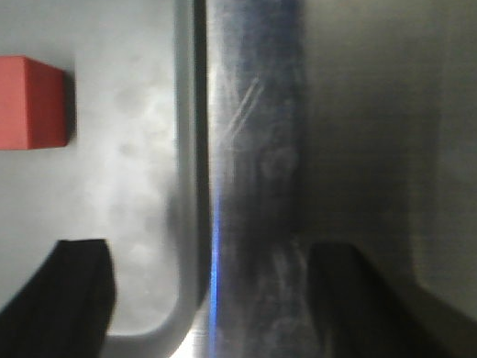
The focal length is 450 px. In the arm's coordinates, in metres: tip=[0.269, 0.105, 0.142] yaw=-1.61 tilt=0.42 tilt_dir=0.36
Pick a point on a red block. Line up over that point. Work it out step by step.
Red block: at (1, 103)
Going straight down, the gripper lands at: (230, 223)
Error right in the picture: about -0.083 m
Error up in the picture: about 0.048 m
Picture right, in the arm's axes = (cos(yaw), sin(yaw)) = (cos(-1.61), sin(-1.61)) = (-0.039, -0.999)
Picture up, in the arm's axes = (-sin(yaw), cos(yaw)) = (0.999, -0.039)
Move = error right * picture right + error up * picture up = -0.083 * (-0.039, -0.999) + 0.048 * (0.999, -0.039) = (0.051, 0.081) m
Goal = tip + move = (0.269, 0.105) + (0.051, 0.081) = (0.320, 0.186) m
Distance to move = sqrt(0.051^2 + 0.081^2) = 0.096 m
Already lined up (within 0.02 m)? 0.096 >= 0.02, so no
